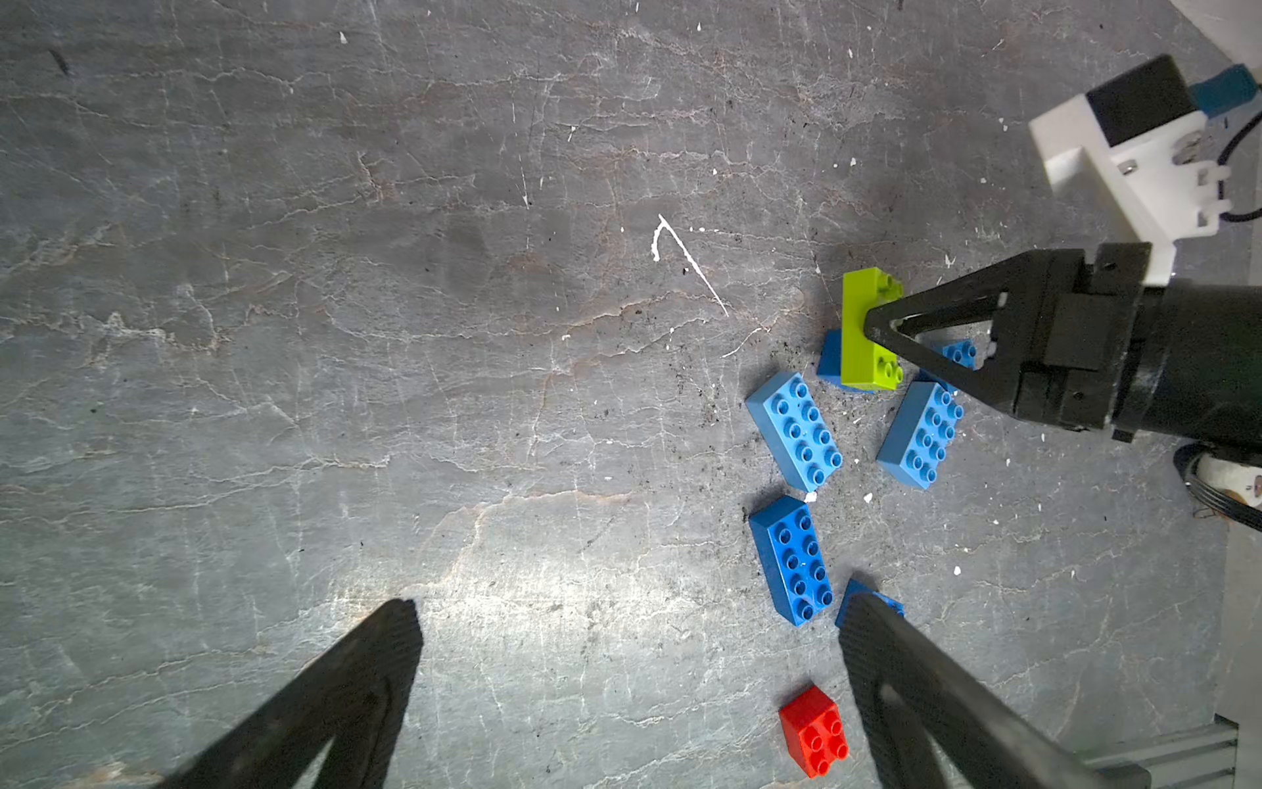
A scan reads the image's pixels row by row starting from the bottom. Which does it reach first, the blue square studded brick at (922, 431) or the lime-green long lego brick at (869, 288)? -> the blue square studded brick
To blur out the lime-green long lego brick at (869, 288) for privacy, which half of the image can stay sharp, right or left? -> left
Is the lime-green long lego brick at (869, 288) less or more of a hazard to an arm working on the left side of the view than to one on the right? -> less
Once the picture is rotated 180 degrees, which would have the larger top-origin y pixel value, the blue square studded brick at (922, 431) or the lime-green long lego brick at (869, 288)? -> the lime-green long lego brick
